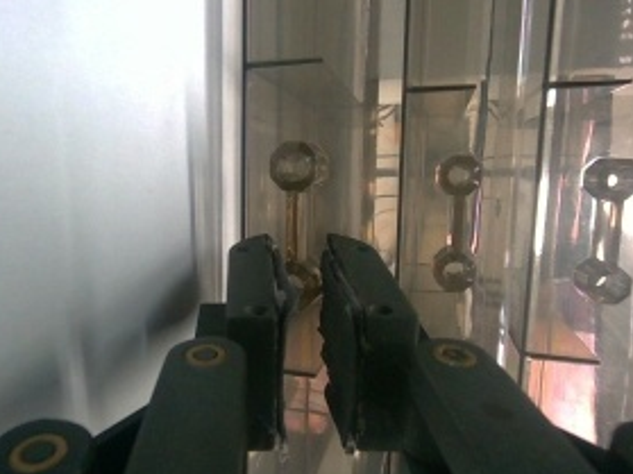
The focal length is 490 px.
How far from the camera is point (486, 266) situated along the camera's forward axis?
0.415 ft

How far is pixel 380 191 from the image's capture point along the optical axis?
0.126 m

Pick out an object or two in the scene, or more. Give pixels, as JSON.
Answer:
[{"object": "drawer handle", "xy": [296, 209]}]

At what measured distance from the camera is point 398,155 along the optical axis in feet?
0.412

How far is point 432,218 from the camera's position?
0.127 metres

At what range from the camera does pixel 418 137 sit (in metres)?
0.124

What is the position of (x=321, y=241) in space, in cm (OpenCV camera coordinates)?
(0.1, 0.1, 11.3)

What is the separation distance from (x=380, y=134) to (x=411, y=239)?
27 mm

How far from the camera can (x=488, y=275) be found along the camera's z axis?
0.126m

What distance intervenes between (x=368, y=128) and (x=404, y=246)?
31 mm

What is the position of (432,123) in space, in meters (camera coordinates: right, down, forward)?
(0.027, -0.027, 0.124)

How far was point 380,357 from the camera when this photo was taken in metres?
0.075

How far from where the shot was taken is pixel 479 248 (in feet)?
0.413

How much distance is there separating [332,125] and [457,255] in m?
0.044
